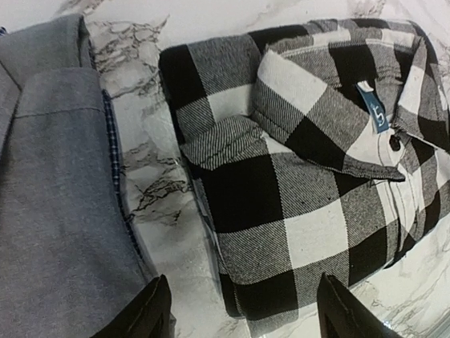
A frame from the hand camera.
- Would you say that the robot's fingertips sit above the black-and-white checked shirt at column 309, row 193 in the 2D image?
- No.
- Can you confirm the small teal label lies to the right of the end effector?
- yes
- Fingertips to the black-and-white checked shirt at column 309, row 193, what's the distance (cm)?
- Something like 7 cm.
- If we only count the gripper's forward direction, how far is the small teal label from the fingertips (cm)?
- Something like 9 cm.
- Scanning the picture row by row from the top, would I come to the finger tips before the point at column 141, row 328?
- Yes.
